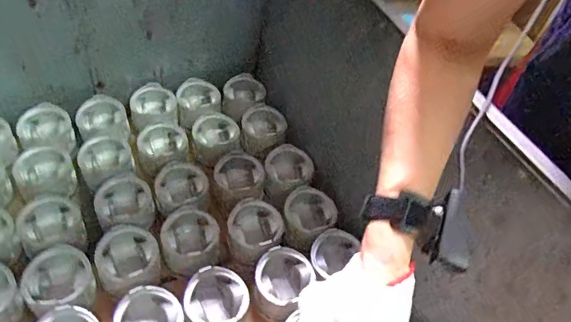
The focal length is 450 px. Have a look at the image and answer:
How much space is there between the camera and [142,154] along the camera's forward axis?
0.939 m

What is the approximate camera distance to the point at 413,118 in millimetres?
397

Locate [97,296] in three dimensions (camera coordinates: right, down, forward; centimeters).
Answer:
(-31.7, 22.8, 76.6)

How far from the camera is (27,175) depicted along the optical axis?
2.839 ft

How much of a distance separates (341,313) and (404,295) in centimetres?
5.6

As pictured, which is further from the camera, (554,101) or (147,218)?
(147,218)

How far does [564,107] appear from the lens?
18.97 inches

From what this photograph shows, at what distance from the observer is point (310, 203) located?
0.902 m

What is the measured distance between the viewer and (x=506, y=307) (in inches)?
21.91

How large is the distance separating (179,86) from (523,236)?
0.837 meters

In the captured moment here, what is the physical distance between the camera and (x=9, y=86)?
0.927m

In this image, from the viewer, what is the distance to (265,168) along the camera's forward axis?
0.921 m

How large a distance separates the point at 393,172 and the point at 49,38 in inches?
31.49

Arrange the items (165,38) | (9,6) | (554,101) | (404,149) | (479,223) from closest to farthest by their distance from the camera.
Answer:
(404,149) → (554,101) → (479,223) → (9,6) → (165,38)

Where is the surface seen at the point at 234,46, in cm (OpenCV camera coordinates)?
(-12.3, -27.5, 109.7)

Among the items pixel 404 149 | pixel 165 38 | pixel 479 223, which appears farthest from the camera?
pixel 165 38

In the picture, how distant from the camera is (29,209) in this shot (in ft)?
2.607

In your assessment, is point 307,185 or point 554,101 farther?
point 307,185

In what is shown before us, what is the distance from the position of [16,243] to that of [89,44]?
0.429 m

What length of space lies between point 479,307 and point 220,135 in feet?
2.114

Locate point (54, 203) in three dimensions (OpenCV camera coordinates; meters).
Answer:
(-0.422, 0.077, 0.832)

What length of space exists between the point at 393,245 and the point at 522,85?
0.870ft

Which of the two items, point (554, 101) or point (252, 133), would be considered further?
point (252, 133)
